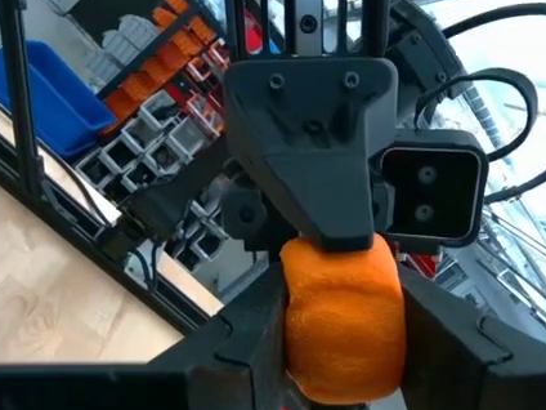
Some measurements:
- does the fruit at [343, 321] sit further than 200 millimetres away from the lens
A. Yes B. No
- B
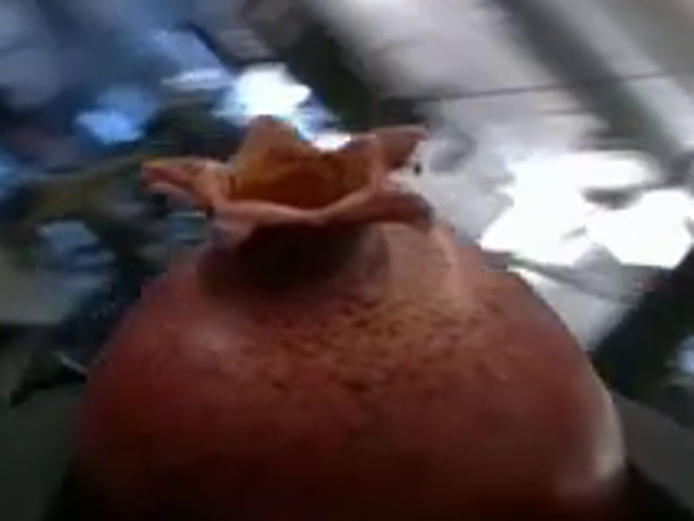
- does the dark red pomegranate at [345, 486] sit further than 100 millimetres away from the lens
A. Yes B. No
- B
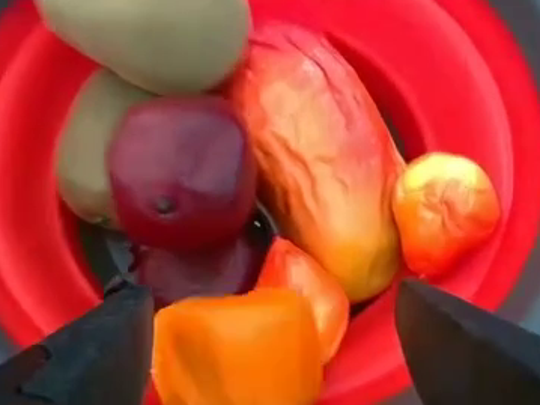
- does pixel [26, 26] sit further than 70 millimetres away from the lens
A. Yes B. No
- A
